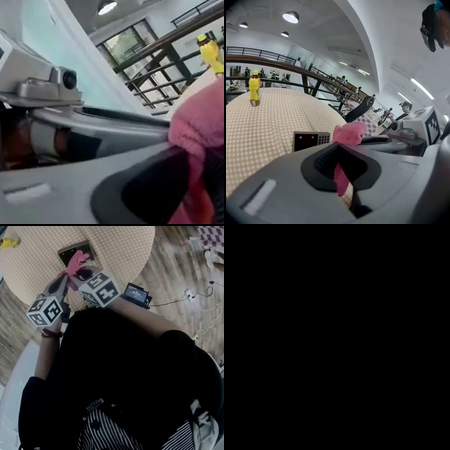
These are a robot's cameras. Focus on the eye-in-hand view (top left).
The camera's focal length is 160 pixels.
(1) depth of the spot at pixel column 185, row 132
Round it.
Solution: 9 cm
(2) Can you tell how far the spot at pixel column 195, row 162 is from the camera? Round it.
Solution: 10 cm
(3) Determine whether the spot at pixel column 128, row 98 is positioned at a distance of less than 320 cm from the camera. Yes or no?
Solution: yes
(4) What's the depth of the spot at pixel column 214, row 132 in this frame? Round it.
Solution: 8 cm
(5) Does the spot at pixel column 200, row 194 appear closer to the camera than the spot at pixel column 56, row 29 in this picture? Yes or no?
Solution: yes
(6) Depth reading at the spot at pixel column 212, row 132? Round it.
Solution: 8 cm
(7) Tell me how far it is between the spot at pixel column 56, row 29 and the spot at pixel column 128, row 98. Round it.
Solution: 108 cm
